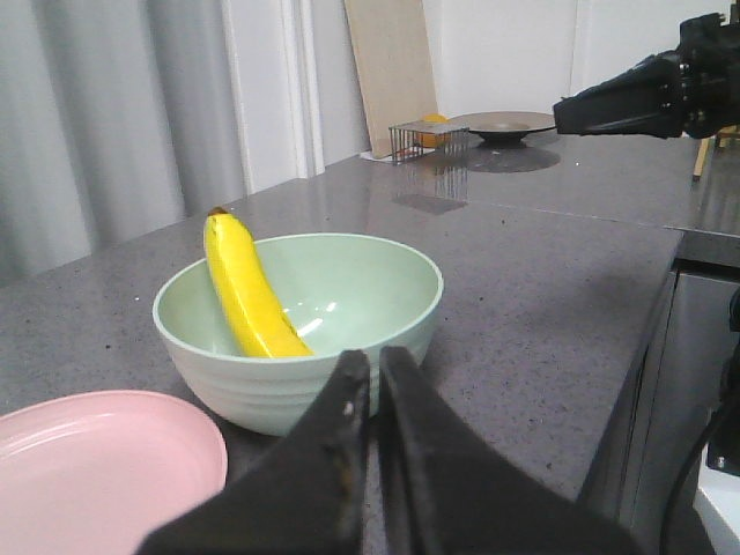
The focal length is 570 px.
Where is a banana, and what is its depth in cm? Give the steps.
Location: (263, 330)
Edges: (221, 302), (266, 279)
Size in pixels = √((266 - 221)² + (302 - 279)²) = 51 px
Physical size ≈ 3.7 cm
Distance = focal length × physical size / size in pixels = 570 × 3.7 / 51 = 41.4 cm
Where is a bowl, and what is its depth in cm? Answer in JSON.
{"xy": [353, 291], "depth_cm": 48.5}
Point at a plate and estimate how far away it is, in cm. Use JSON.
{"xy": [101, 467], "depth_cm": 36.2}
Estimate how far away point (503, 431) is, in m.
0.396
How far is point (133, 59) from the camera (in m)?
0.742
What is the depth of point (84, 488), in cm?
34.9
